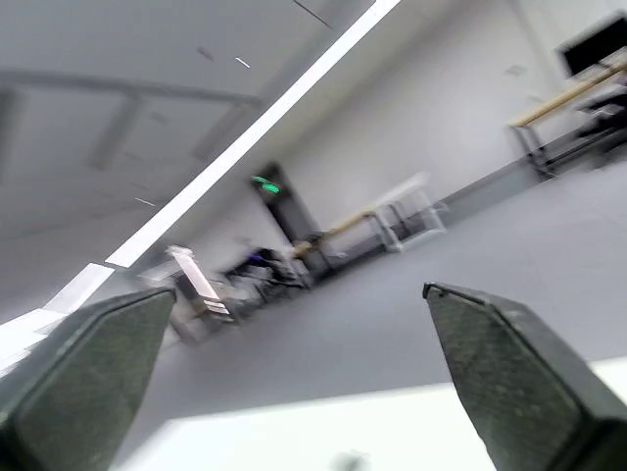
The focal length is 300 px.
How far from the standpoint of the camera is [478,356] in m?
0.072

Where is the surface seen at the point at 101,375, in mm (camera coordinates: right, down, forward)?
(-46, 26, 65)

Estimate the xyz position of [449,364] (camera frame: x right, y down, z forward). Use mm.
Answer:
(40, 32, 87)

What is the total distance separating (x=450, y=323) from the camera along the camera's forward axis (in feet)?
0.279

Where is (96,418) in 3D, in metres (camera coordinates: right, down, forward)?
(-0.045, 0.034, 0.063)

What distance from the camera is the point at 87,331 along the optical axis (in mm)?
63

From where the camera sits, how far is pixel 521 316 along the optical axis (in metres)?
0.064

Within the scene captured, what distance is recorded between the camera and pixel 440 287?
0.296 ft

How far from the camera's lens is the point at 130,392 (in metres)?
0.073

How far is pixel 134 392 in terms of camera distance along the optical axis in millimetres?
75

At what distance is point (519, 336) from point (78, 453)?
0.091 metres

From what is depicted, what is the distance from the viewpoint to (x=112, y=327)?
0.069 m

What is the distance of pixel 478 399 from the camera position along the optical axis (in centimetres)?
7.3
